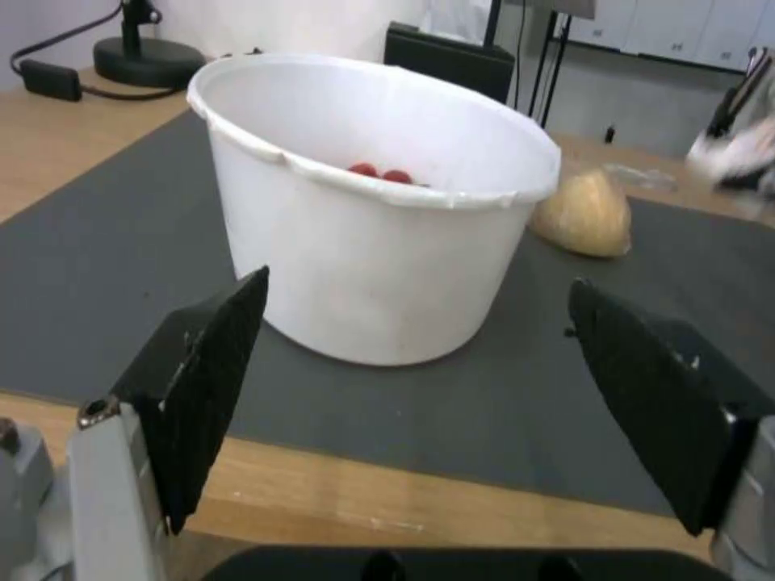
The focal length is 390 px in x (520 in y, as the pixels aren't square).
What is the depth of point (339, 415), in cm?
20.3
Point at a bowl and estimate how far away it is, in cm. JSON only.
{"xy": [372, 218], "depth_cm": 17.2}
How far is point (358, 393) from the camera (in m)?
0.214
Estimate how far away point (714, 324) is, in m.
0.335
